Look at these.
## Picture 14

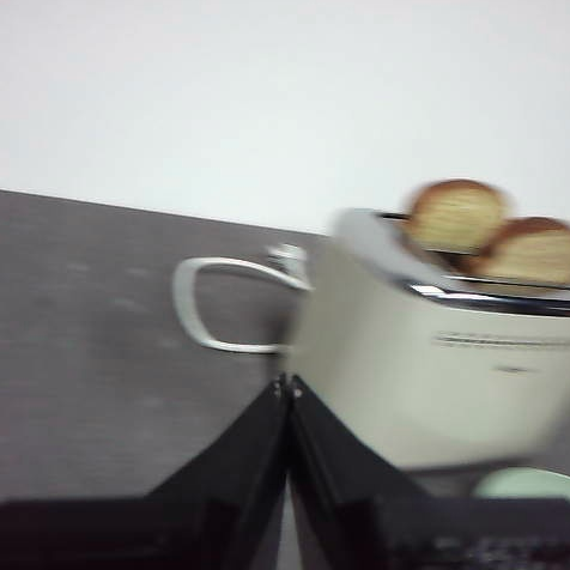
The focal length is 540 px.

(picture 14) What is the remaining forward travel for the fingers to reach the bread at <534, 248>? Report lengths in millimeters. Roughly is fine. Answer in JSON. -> {"estimate_mm": 262}
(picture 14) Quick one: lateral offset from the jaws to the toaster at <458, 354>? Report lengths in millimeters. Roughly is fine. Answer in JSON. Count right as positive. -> {"right_mm": 119}
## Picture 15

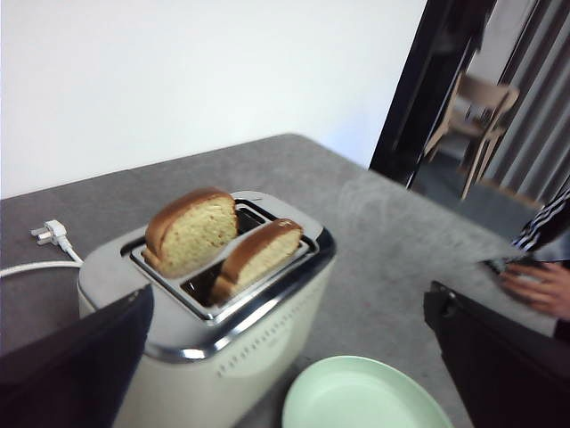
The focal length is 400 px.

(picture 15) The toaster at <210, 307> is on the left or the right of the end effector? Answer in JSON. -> {"estimate": "left"}
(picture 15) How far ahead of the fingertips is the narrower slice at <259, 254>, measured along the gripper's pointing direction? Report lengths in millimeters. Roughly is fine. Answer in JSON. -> {"estimate_mm": 204}
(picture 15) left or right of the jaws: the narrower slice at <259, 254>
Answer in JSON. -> {"estimate": "left"}
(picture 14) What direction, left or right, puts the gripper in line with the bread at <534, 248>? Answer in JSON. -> {"estimate": "right"}
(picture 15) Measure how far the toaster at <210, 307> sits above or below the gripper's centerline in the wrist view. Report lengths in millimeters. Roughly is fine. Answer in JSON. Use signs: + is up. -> {"up_mm": -118}
